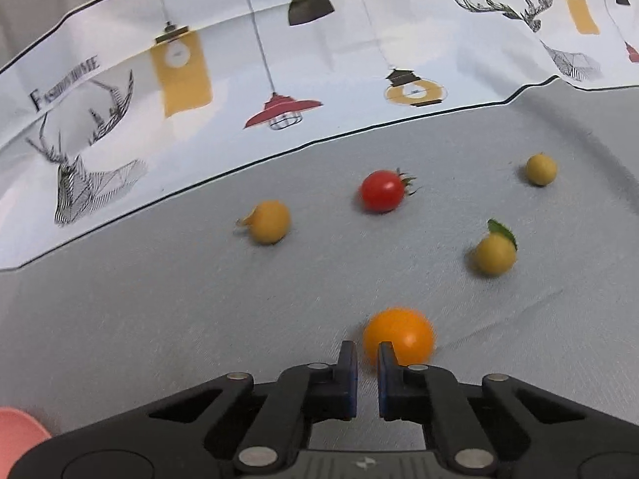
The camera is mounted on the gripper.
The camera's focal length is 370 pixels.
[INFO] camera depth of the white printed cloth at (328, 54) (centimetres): 38
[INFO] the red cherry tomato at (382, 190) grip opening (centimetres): 3
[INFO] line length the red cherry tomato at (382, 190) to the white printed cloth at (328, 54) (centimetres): 24
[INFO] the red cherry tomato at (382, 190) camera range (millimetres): 259
